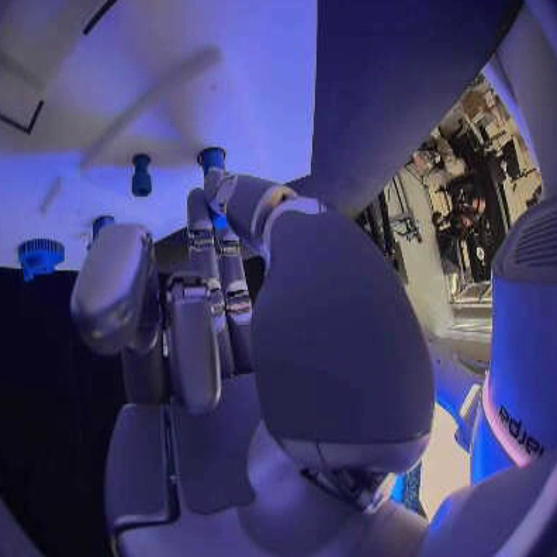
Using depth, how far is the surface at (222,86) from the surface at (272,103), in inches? 1.5
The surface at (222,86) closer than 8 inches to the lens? Yes.
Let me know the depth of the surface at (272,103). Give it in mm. 103
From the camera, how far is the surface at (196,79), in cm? 6.7
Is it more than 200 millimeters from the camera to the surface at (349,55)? No.
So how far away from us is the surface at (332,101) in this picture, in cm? 11.9
